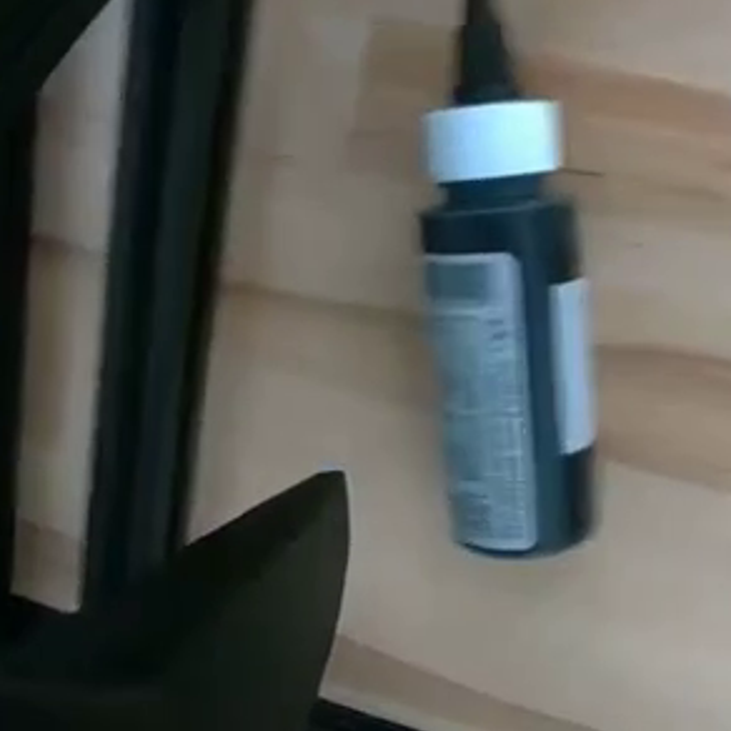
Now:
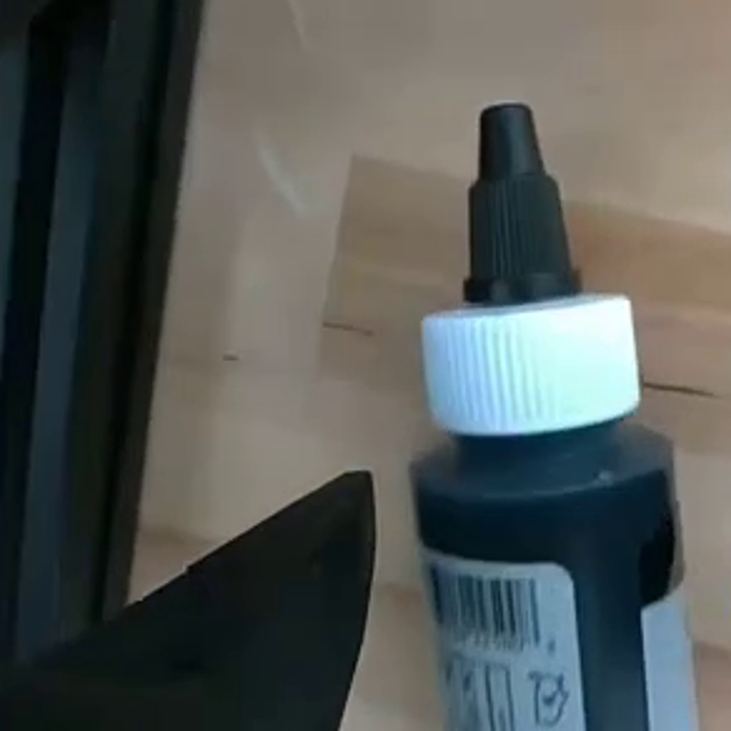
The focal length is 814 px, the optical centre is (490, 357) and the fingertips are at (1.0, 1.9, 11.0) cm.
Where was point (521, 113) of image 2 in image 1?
out of view
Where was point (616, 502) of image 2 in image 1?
[540, 218]
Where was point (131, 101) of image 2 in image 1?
out of view
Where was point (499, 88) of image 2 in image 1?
out of view
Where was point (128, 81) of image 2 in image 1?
out of view
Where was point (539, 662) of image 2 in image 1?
[493, 313]
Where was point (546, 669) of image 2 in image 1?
[498, 318]
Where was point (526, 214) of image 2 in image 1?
[493, 47]
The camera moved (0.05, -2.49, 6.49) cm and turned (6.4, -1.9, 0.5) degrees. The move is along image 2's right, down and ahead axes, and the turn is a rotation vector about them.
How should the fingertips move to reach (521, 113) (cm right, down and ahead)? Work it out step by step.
In image 1: out of view, so can't triangulate
Depth by eye ≈ 9.6 cm
Right of the camera = (x − centre x) × depth ÷ focal length = (521 − 490) × 9.6 ÷ 814 = 0.4 cm
Down from the camera = (y − centre y) × depth ÷ focal length = (113 − 357) × 9.6 ÷ 814 = -2.9 cm
Offset = (right, down, depth) − fingertips = (0.4, -2.9, 9.6) − (1.0, 1.9, 11.0) = (-0.6, -4.8, -1.4) cm
Would closing now pinch that exact spot? no
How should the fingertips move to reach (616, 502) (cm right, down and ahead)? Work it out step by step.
In image 1: (540, 218)
Lens distortion: small
With the camera's turn undone = (540, 218) rotated by (-6.4, 1.9, -0.5) degrees = (566, 309)
Parallax in y = 309 − 502 = -193 px
Pixels from centre = 309 − 357 = -48 px
Depth = (focal length × move down − pixels from centre × move ahead) ÷ parallax = (814 × (-2.49) − (-48) × 6.49) ÷ (-193) = (-2026.86 − (-311.52)) ÷ (-193) = -1715.34 ÷ (-193) = 8.9 cm
Right of the camera = (x − centre x) × depth ÷ focal length = (616 − 490) × 8.9 ÷ 814 = 1.4 cm
Down from the camera = (y − centre y) × depth ÷ focal length = (502 − 357) × 8.9 ÷ 814 = 1.6 cm
Offset = (right, down, depth) − fingertips = (1.4, 1.6, 8.9) − (1.0, 1.9, 11.0) = (0.4, -0.3, -2.1) cm
Would closing now pinch that exact spot? yes
